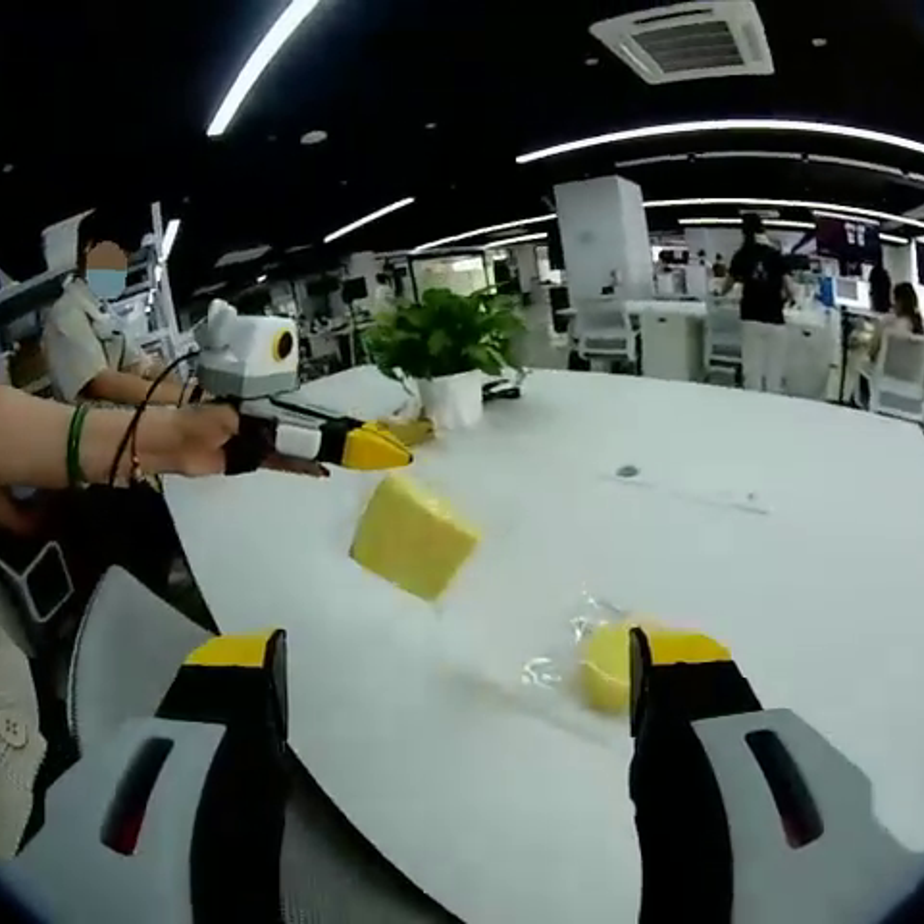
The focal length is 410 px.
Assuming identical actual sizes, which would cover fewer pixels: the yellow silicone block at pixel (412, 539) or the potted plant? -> the potted plant
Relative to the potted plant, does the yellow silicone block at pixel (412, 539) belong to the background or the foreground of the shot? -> the foreground
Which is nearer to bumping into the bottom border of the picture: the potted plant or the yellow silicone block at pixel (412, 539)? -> the yellow silicone block
